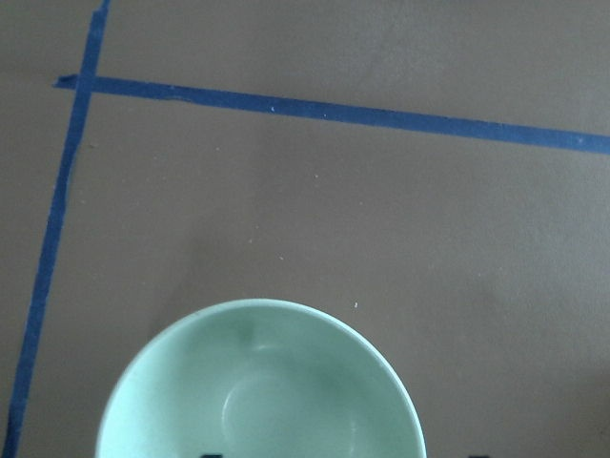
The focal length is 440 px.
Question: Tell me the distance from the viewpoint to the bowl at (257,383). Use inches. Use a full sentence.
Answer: In camera coordinates, the bowl at (257,383) has a depth of 9.0in.

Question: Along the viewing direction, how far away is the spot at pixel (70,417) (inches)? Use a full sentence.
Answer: Relative to the camera, the spot at pixel (70,417) sits at a depth of 9.4in.

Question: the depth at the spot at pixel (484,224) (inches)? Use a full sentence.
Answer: The camera sees the spot at pixel (484,224) at a depth of 9.3in.

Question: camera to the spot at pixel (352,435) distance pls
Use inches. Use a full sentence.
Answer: Relative to the camera, the spot at pixel (352,435) sits at a depth of 8.8in.

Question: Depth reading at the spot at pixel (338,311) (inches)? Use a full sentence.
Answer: In camera coordinates, the spot at pixel (338,311) has a depth of 9.3in.

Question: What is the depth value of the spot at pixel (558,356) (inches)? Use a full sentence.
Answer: The range from the camera to the spot at pixel (558,356) is 9.0in.

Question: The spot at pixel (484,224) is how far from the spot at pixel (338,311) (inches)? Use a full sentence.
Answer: The spot at pixel (484,224) lies at a distance from the spot at pixel (338,311) of about 3.6in.

